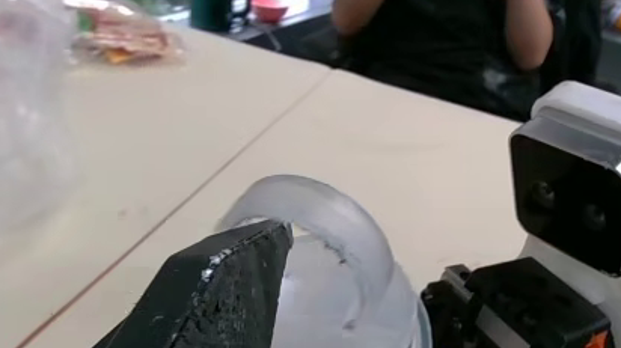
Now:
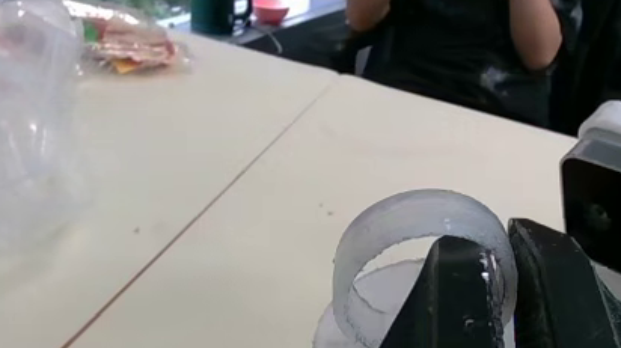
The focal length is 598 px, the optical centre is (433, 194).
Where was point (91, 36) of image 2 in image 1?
[85, 26]
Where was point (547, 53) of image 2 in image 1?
[540, 54]
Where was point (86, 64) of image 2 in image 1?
[79, 52]
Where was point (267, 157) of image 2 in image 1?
[255, 147]
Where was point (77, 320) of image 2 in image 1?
[59, 297]
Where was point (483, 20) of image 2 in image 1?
[478, 20]
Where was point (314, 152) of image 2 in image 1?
[302, 144]
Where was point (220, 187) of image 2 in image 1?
[207, 175]
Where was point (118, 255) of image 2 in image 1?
[102, 237]
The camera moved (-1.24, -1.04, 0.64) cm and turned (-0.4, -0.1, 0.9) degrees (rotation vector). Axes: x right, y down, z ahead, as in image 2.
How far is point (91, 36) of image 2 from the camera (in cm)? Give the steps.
In image 1: (85, 26)
Lens distortion: small
Corrected for the turn = (85, 26) rotated by (0.4, 0.1, -0.9) degrees = (83, 27)
Parallax in y = 27 - 36 = -9 px, too small to triangulate
Depth by eye ≈ 58.7 cm
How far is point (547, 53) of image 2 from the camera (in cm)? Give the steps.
In image 1: (540, 54)
Lens distortion: small
Corrected for the turn = (540, 54) rotated by (0.4, 0.1, -0.9) degrees = (539, 48)
Parallax in x = 539 - 547 = -8 px, too small to triangulate
Depth by eye ≈ 109.5 cm
